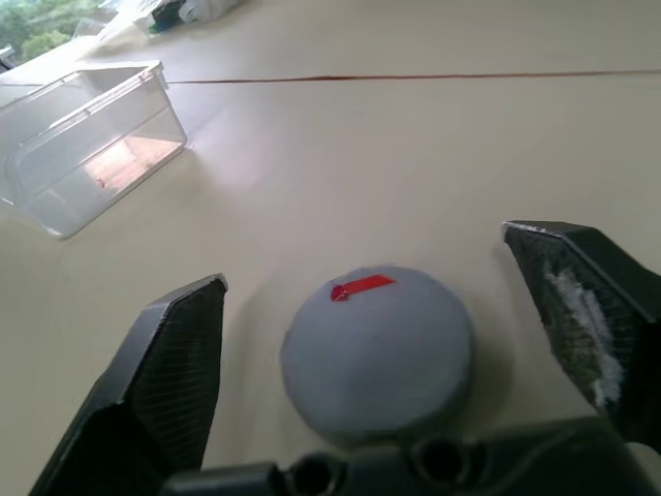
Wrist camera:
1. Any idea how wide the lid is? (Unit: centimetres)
4.3
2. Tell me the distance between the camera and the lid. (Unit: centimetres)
8.5
